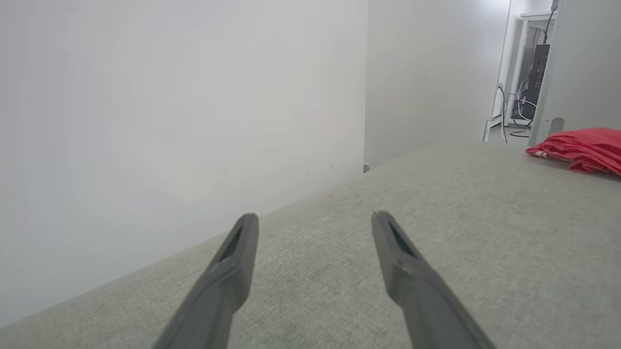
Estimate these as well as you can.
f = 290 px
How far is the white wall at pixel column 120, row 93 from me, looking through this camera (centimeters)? Roughly 31.0 cm
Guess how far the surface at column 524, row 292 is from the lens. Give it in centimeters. Roughly 16.1 cm
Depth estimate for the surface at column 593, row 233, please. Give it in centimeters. Roughly 21.1 cm
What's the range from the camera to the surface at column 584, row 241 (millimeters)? Roughly 202 mm
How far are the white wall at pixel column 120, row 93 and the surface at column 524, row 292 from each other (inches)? Roughly 15.5 in
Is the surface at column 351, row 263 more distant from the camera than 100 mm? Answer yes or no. Yes
